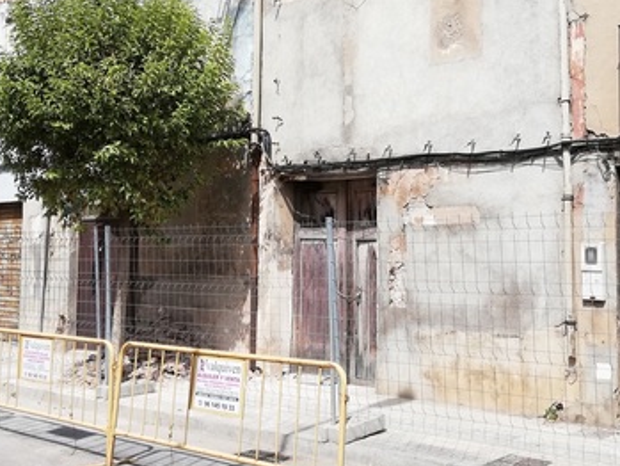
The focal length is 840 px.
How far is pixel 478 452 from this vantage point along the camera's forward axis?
750 cm

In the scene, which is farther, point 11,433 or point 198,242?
point 198,242

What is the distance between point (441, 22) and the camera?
1000 centimetres

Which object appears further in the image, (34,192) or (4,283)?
(4,283)

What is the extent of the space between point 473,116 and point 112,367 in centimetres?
484

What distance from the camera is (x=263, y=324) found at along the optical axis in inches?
472

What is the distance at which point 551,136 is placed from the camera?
348 inches

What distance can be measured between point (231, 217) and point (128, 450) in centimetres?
489

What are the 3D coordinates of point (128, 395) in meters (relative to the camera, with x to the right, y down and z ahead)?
(-2.22, 2.01, 10.75)

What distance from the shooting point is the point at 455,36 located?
32.3ft

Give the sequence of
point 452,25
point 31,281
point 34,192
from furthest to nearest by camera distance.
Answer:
point 31,281
point 34,192
point 452,25

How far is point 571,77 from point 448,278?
8.99 ft

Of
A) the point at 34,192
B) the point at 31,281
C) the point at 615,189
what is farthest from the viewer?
the point at 31,281

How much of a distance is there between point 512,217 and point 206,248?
17.3 ft

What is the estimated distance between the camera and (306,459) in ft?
25.0

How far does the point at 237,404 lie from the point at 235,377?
205 millimetres

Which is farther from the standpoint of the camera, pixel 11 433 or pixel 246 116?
pixel 246 116

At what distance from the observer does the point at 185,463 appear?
7.62 m

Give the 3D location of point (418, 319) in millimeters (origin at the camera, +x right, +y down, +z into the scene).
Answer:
(1307, 1037, 10051)

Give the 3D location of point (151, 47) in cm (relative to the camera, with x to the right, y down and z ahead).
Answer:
(-199, -236, 1083)

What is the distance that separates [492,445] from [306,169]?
5052mm

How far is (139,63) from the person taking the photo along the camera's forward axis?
1080cm

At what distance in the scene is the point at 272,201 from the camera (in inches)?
473
